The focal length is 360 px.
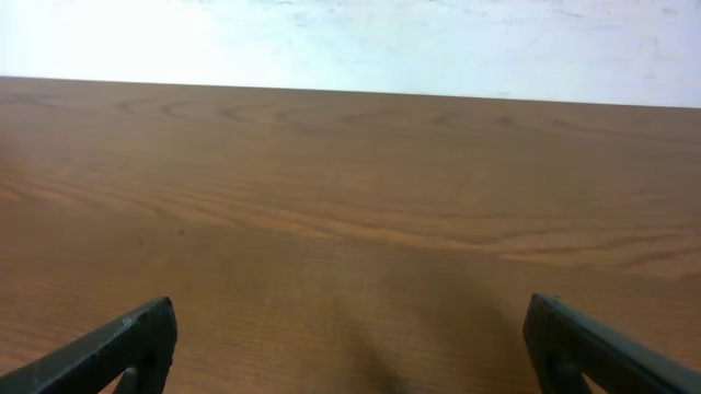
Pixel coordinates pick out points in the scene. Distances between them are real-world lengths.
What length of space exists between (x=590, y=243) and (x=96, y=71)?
854mm

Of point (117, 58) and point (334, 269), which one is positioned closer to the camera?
point (334, 269)

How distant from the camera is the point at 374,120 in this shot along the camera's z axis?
1.712ft

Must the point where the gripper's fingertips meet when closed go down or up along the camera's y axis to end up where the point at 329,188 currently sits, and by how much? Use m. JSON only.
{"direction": "up", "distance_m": 0.042}

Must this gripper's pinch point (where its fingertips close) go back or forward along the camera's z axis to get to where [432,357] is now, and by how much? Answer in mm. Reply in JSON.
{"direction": "forward", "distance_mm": 148}

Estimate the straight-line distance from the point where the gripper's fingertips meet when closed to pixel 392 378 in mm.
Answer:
166

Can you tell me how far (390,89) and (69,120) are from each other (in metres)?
0.517

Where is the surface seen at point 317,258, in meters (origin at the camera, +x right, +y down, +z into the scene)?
(-0.027, 0.057, 0.318)

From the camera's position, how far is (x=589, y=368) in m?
0.069

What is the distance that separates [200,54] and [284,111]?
0.207 metres

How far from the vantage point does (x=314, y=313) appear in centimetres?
27.3

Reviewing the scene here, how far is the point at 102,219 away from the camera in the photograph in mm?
368

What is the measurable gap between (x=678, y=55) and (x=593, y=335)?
0.613 meters

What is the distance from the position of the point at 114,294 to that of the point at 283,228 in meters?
0.151

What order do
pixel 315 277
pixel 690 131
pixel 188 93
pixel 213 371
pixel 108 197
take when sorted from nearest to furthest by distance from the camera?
pixel 213 371 → pixel 315 277 → pixel 108 197 → pixel 690 131 → pixel 188 93

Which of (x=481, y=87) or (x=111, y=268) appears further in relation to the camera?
(x=481, y=87)

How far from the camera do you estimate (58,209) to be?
0.383 metres

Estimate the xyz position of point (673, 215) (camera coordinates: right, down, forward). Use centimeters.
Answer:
(32.0, 1.9, 34.6)

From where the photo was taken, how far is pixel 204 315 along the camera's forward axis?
0.275m

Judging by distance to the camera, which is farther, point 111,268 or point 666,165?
point 666,165

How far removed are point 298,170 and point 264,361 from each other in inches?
9.20

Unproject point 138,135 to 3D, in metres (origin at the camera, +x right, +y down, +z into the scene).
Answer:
(-0.302, -0.087, 0.512)

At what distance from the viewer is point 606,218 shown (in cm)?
34.5

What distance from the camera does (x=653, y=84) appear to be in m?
0.508

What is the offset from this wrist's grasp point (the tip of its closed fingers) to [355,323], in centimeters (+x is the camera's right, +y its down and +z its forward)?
(0.6, 6.1, 17.2)

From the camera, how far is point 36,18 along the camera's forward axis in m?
0.651

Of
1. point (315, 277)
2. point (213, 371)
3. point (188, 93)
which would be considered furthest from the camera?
point (188, 93)
